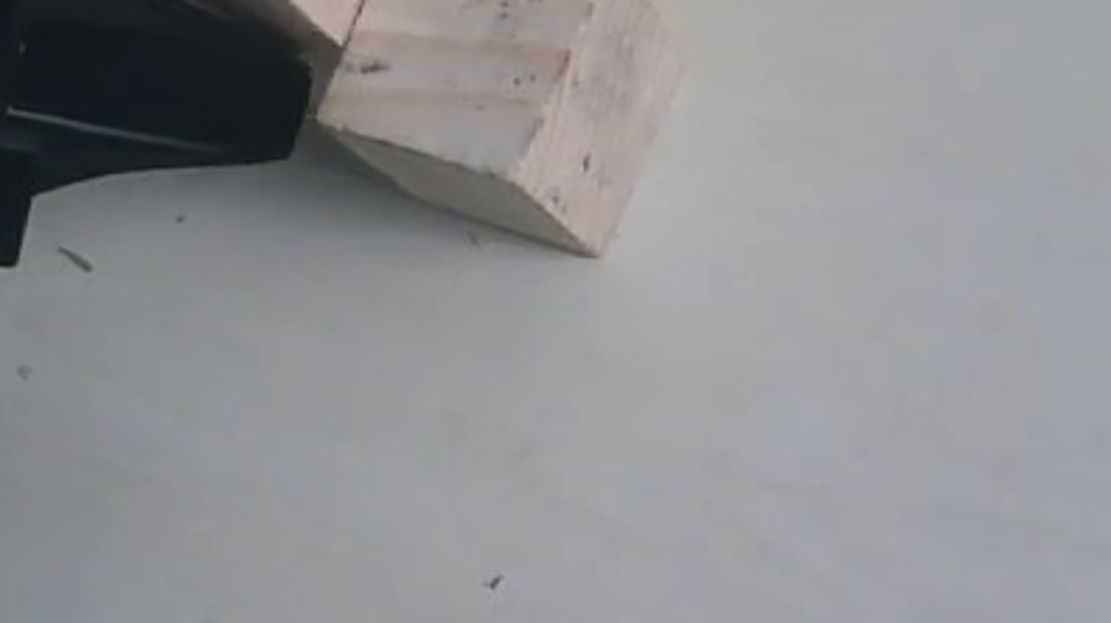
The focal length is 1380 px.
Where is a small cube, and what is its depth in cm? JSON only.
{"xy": [506, 79], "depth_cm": 26.7}
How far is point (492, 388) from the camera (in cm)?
31.0
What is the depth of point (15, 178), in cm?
22.6
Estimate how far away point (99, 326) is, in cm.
36.1
